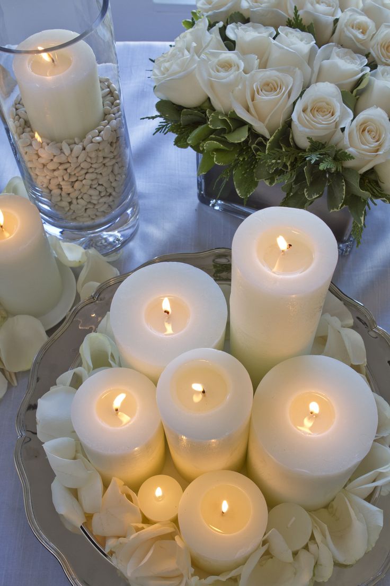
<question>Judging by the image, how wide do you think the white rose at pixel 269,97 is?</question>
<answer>5.9 centimeters</answer>
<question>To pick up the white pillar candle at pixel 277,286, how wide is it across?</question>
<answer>6.6 centimeters</answer>
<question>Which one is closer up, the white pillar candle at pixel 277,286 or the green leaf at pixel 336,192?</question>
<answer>the white pillar candle</answer>
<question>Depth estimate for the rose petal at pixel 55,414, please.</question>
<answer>71.1 centimeters</answer>
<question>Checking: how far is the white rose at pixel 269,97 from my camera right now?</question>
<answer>73.0 centimeters</answer>
